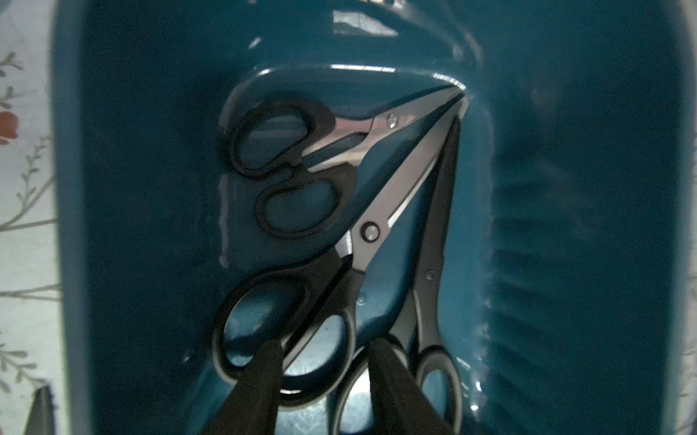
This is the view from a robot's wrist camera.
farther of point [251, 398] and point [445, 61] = Point [445, 61].
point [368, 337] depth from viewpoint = 13.2 centimeters.
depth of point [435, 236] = 12.5 centimeters.
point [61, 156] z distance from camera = 5.5 centimeters.
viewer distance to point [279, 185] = 11.8 centimeters.
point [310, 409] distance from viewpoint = 13.1 centimeters.
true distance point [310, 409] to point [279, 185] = 11.3 centimeters.
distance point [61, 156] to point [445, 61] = 14.2 centimeters.
